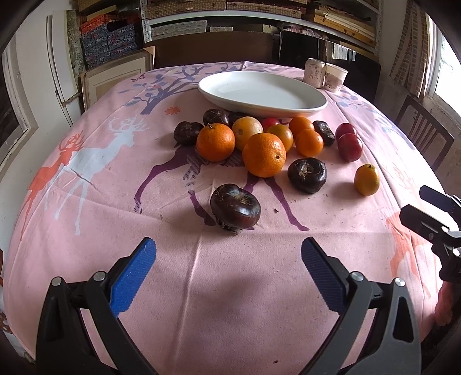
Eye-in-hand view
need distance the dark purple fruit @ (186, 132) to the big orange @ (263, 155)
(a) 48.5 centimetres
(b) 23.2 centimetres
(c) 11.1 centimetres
c
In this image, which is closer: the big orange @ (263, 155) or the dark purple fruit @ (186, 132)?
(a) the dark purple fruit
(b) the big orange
b
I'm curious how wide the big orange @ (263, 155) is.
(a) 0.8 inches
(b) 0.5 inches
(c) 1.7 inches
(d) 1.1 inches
c
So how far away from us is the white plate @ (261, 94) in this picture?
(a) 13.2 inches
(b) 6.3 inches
a
